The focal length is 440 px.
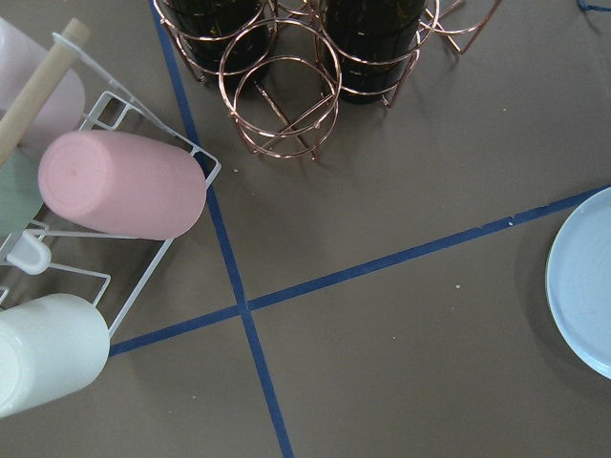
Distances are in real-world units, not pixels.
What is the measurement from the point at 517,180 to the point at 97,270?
0.403 meters

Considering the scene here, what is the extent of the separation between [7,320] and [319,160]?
27.5 centimetres

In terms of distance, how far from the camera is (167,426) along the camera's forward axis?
40.4 cm

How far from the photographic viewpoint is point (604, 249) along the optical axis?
0.410 metres

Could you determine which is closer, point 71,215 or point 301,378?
point 71,215

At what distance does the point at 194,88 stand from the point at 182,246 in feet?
0.502

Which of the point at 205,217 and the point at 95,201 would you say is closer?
the point at 95,201

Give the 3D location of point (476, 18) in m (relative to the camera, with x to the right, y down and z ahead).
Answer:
(0.167, -0.207, 0.430)

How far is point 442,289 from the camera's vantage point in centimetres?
41.1

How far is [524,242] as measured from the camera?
16.30 inches

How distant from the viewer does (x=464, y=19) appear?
43.0 centimetres

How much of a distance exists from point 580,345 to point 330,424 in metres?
0.238

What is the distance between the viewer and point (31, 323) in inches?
10.61

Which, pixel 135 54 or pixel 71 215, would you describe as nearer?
pixel 71 215

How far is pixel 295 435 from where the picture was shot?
1.320 feet

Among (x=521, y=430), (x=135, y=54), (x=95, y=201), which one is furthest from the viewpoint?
(x=135, y=54)

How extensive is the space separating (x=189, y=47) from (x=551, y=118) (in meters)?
0.337

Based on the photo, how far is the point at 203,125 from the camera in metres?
0.424

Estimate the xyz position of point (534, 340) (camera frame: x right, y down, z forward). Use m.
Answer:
(0.210, 0.101, 0.407)

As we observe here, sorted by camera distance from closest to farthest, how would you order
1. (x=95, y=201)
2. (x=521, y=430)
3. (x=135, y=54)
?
(x=95, y=201) < (x=521, y=430) < (x=135, y=54)

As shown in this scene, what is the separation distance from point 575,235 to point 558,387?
14.1cm

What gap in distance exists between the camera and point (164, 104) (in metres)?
0.425

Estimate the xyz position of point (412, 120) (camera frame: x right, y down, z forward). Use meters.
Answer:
(0.102, -0.105, 0.423)
